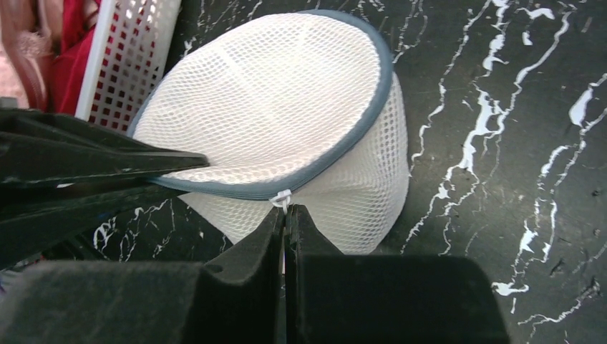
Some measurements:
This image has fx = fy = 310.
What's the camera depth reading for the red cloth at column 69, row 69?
27.7 centimetres
